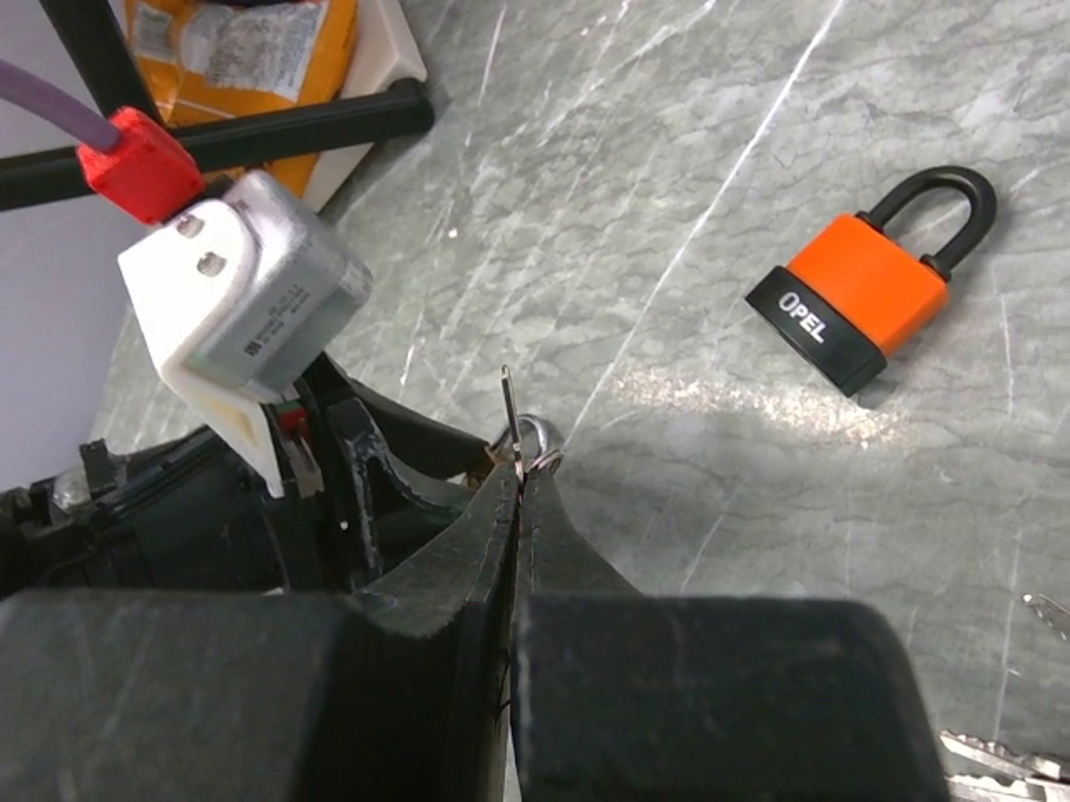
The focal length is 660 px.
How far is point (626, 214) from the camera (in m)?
0.287
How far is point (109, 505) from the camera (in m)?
0.178
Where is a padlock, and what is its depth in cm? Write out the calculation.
Location: (853, 296)
Edges: (797, 350), (974, 173)
Size in pixels = sqrt((974 - 797)^2 + (350 - 173)^2) = 250 px
Real size ≈ 7.3 cm
Depth = focal length * real size / size in pixels = 660 * 7.3 / 250 = 19.3 cm
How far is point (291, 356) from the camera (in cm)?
15.9
